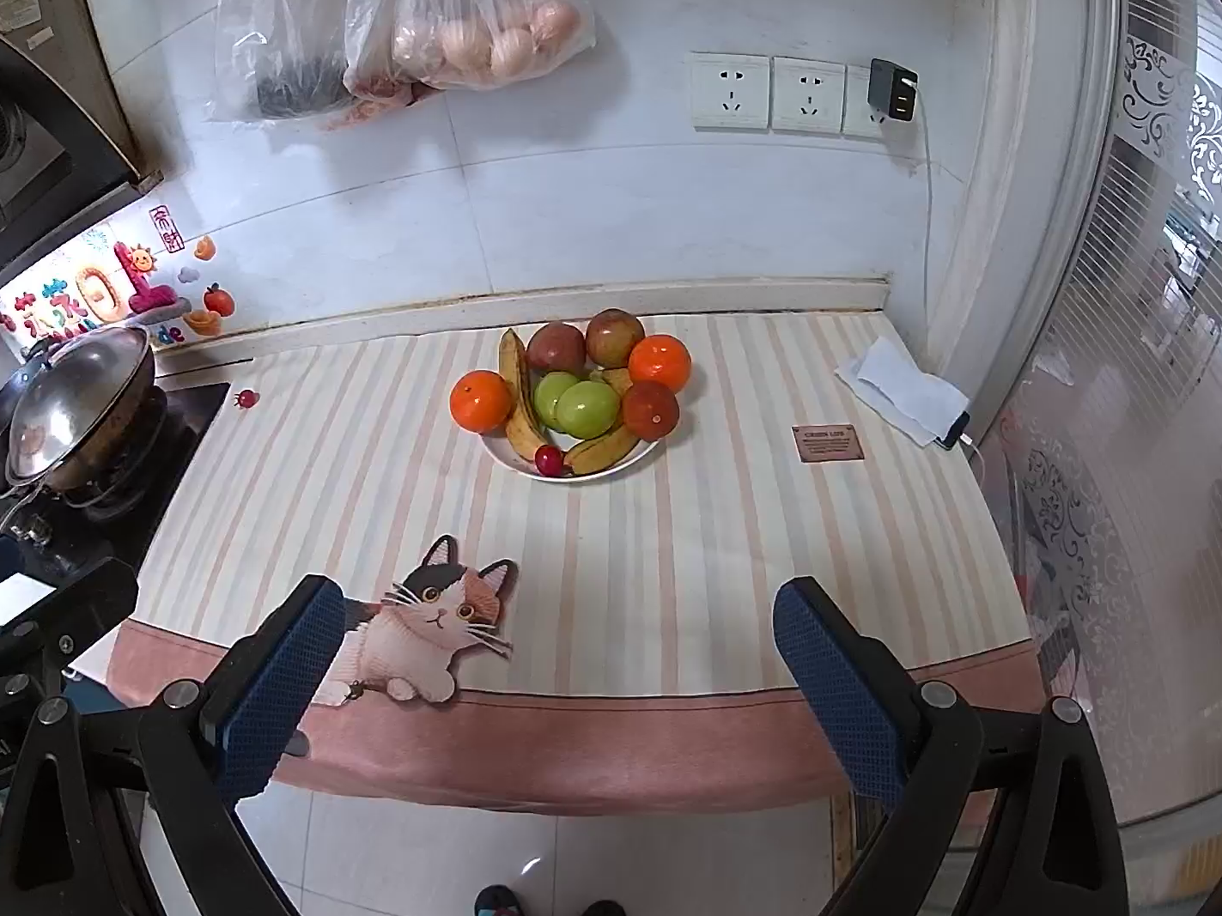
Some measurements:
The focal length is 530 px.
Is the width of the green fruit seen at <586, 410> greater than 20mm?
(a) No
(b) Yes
b
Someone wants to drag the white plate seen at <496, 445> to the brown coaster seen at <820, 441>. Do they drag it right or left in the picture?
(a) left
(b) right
b
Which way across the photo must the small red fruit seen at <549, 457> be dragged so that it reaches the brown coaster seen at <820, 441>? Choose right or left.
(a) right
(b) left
a
